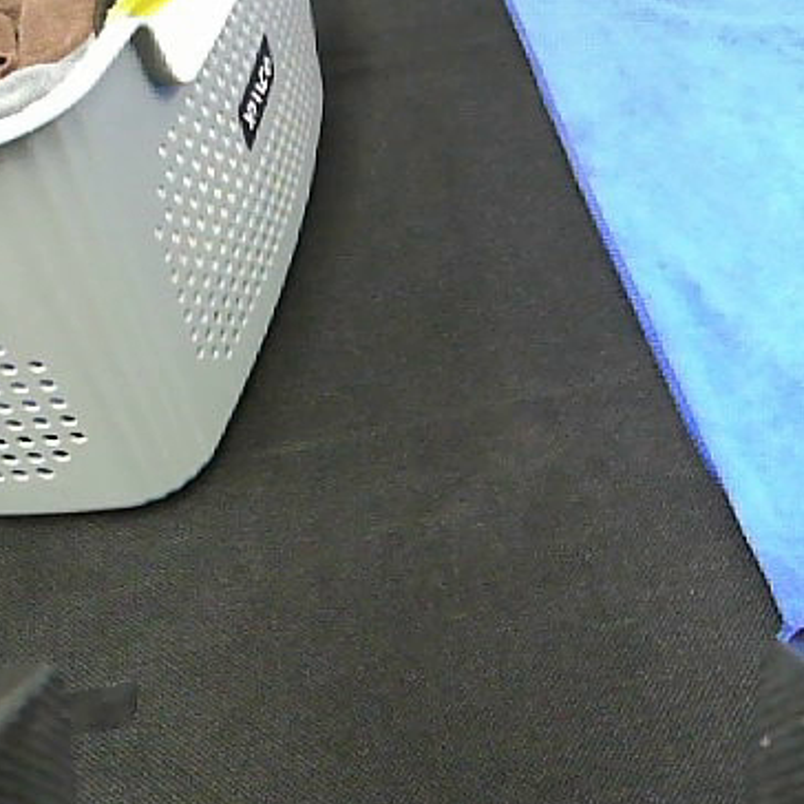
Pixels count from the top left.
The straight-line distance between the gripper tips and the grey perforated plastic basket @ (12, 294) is 272 mm.
